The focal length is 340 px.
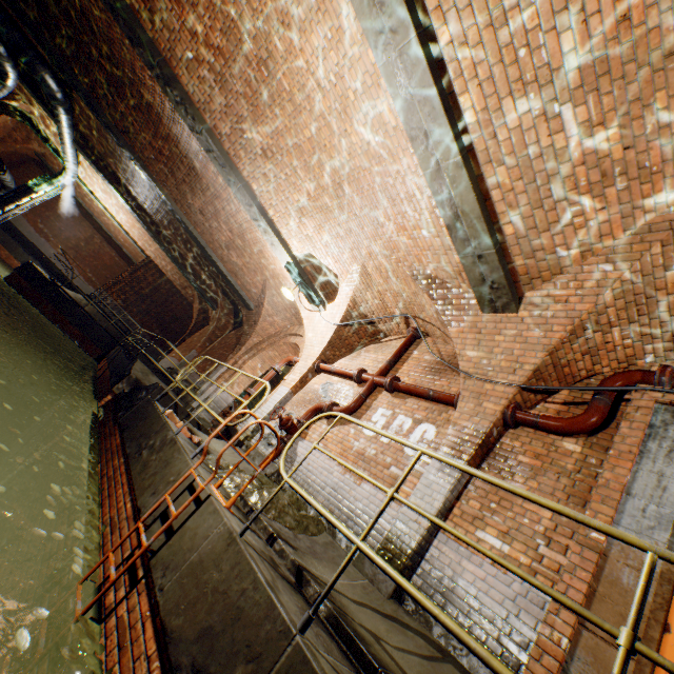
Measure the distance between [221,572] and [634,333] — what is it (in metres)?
5.17

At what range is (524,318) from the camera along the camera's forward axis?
477cm

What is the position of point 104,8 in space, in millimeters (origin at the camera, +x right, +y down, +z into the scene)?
(-4735, -6689, 6871)

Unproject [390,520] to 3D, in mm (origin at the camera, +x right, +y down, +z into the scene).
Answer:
(725, 2505, 4594)

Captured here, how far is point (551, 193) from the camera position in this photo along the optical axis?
12.5ft

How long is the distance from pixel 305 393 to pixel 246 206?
15.3 feet

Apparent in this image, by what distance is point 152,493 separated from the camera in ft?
12.5

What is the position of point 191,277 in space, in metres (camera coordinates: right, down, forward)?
(-7.03, -2.87, 16.25)

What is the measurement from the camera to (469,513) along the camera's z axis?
4129mm

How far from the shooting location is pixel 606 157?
3354 millimetres

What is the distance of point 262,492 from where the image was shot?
14.8 ft

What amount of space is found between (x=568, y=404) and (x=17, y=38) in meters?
17.0

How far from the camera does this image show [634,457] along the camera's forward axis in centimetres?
357

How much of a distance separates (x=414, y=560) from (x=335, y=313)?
569 centimetres

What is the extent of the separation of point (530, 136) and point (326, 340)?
6.05 m

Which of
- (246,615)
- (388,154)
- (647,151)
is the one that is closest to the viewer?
(246,615)

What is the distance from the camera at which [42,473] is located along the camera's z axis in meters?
6.90

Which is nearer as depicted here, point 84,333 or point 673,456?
point 673,456

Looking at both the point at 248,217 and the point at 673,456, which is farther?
the point at 248,217

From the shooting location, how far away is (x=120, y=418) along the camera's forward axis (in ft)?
21.9

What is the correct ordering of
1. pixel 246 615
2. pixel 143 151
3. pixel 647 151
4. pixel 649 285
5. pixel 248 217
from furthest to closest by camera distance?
pixel 143 151 → pixel 248 217 → pixel 649 285 → pixel 647 151 → pixel 246 615

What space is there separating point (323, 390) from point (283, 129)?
5428 mm

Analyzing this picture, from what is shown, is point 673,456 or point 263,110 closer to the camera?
point 673,456
